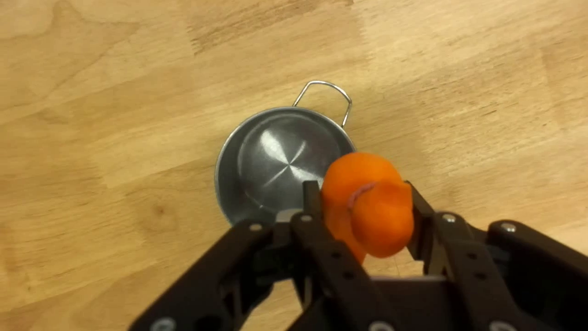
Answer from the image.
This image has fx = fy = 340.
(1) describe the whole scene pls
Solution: The view looks down on a light wood surface with a metal container that has a wire handle. A black gripper reaches in from the bottom of the frame, with a bright orange, rounded object at its jaws. The rest of the surface in view is clear.
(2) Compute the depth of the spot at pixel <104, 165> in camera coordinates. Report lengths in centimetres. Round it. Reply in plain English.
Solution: From where the picture was taken, the spot at pixel <104, 165> is about 28 centimetres away.
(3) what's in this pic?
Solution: A black gripper with an orange object at its jaws is over a small metal pan or cup on a wooden surface.
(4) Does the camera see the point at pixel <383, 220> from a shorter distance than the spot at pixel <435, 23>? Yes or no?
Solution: Yes
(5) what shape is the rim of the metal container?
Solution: It's round.
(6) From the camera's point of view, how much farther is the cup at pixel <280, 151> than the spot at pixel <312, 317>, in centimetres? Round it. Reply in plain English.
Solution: Relative to the camera, the cup at pixel <280, 151> is deeper than the spot at pixel <312, 317> by 18 centimetres.
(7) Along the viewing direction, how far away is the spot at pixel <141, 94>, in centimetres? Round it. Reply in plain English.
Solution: From where the picture was taken, the spot at pixel <141, 94> is about 27 centimetres away.
